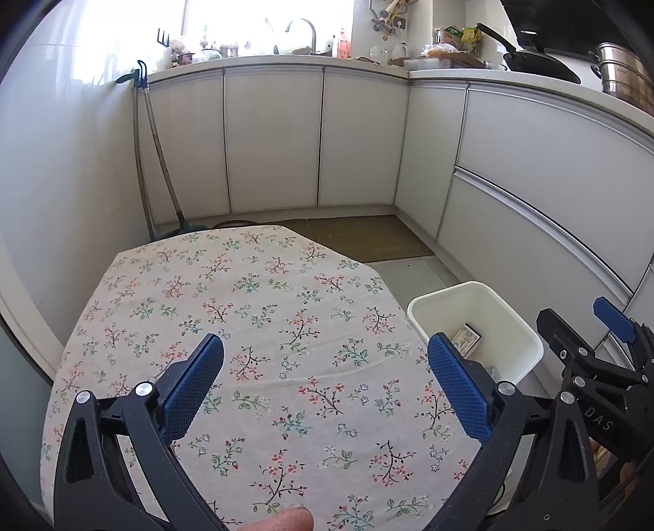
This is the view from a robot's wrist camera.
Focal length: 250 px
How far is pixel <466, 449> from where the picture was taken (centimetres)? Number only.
20.3
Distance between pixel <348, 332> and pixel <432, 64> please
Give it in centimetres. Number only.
110.8
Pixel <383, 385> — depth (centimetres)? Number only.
28.7
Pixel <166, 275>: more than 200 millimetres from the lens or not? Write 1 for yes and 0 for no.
1
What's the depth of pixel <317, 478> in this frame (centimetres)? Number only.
18.8
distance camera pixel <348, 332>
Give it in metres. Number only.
0.355
